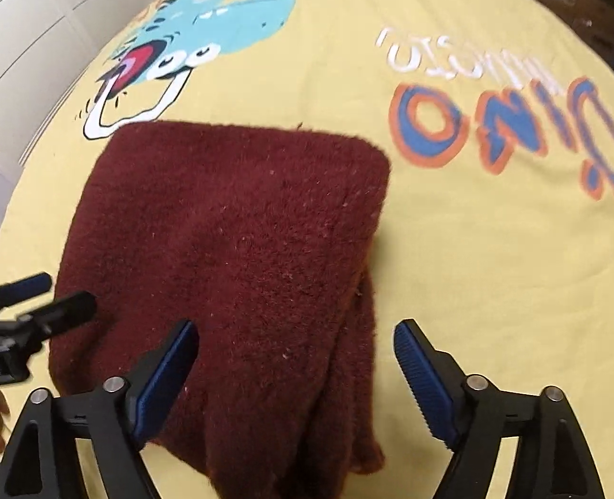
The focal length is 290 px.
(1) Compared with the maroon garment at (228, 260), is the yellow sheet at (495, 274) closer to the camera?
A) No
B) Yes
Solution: A
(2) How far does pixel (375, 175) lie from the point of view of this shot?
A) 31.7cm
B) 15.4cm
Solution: B
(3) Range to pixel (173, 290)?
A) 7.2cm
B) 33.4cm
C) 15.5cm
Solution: C
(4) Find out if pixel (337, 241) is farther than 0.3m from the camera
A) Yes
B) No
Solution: B
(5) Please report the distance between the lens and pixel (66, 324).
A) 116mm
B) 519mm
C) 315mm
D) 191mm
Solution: A
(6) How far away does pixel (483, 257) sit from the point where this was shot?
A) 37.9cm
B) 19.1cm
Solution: B
